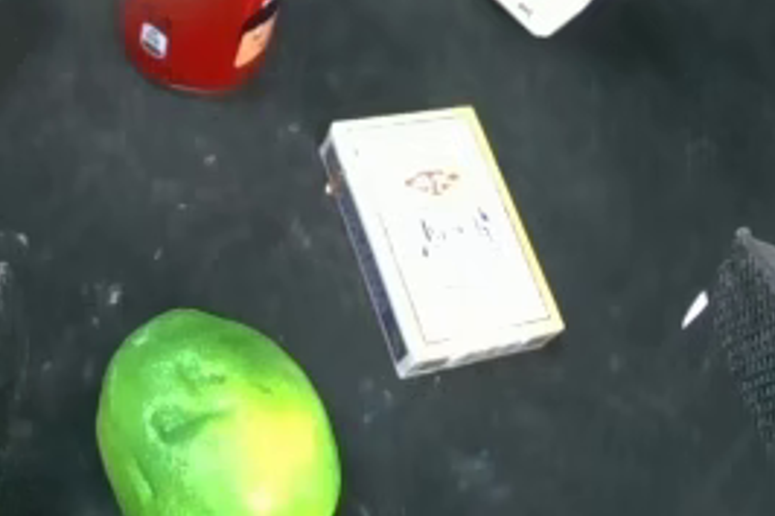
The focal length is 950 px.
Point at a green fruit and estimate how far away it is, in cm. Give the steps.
Location: (219, 444)
Endpoints: (100, 446), (336, 446)
Span in the image = 336 - 100 = 236 px
Real span ~ 6.5 cm
Depth = focal length * real span / span in the image = 950 * 6.5 / 236 = 26.2 cm
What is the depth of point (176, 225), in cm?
33.6
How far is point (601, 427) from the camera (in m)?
0.349
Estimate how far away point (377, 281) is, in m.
0.338
